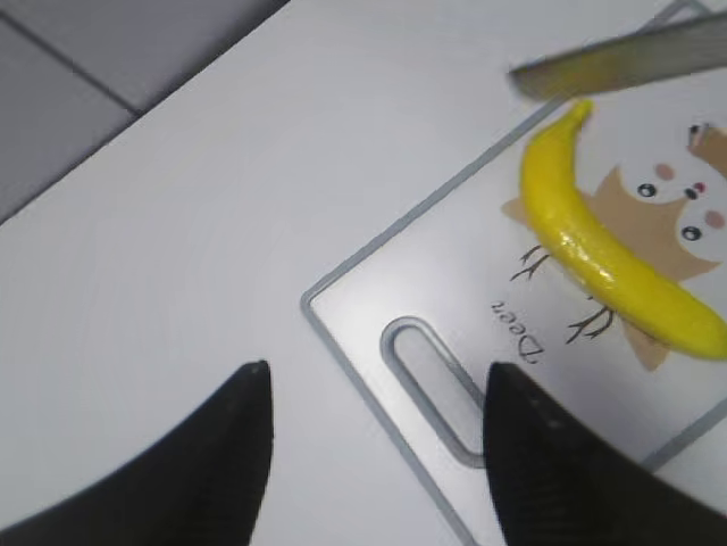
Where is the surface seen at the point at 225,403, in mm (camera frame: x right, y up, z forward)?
(-25, -26, 98)

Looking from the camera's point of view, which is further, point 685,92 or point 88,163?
point 88,163

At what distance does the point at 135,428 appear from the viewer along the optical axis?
1.354 feet

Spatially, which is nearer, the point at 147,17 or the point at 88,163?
the point at 147,17

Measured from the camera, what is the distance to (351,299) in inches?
15.61

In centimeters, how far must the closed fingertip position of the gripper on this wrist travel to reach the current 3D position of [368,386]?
26.9

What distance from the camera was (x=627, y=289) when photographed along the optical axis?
33.1cm

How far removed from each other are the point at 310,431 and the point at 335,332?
2.77 inches

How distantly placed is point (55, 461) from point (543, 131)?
424mm

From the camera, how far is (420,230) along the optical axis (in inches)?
15.65

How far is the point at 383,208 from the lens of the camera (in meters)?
0.41

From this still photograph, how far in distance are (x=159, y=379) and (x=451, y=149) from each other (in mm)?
275

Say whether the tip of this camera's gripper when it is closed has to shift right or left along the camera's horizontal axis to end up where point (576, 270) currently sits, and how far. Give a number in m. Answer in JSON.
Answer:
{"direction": "right", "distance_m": 0.127}

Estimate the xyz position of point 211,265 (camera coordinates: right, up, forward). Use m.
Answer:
(-0.118, -0.007, 0.427)

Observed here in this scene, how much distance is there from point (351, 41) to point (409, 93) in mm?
66

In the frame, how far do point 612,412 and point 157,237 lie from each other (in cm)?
34.9

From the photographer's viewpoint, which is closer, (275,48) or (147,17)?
(147,17)

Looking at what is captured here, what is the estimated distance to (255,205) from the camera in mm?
430

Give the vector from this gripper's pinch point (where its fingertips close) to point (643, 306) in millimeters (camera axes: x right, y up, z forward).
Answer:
(159, 3, 208)

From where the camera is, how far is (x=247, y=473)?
0.10 metres

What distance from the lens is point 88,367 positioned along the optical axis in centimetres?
42.9

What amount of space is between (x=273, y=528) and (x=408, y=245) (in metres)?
0.21

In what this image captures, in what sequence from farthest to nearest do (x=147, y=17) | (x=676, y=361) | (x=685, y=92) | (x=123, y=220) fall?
(x=123, y=220) > (x=147, y=17) > (x=685, y=92) > (x=676, y=361)

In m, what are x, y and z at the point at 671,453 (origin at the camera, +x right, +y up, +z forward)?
(0.187, -0.121, 0.346)

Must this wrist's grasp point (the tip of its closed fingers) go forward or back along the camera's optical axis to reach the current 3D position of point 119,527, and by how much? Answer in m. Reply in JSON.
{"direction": "back", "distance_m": 0.056}

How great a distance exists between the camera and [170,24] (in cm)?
43.1

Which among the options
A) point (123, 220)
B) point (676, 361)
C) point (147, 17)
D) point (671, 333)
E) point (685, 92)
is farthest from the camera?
point (123, 220)
